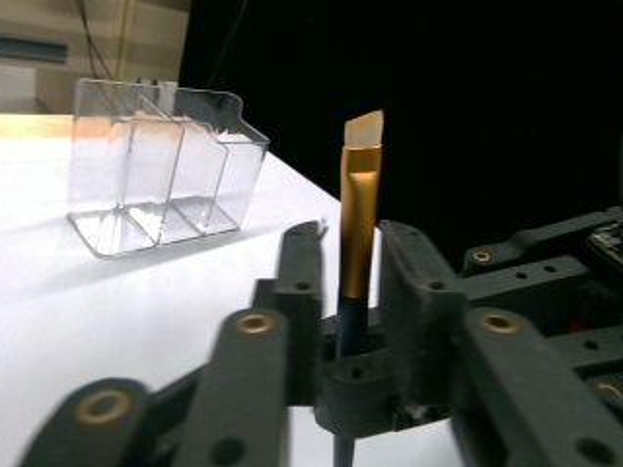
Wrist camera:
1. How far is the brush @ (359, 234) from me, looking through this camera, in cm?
9 cm.
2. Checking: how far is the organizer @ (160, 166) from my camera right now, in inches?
11 in.
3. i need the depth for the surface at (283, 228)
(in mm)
399 mm.
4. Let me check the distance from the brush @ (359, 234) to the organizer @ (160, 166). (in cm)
22 cm.
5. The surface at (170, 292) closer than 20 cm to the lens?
Nope.
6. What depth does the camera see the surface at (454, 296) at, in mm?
74 mm.
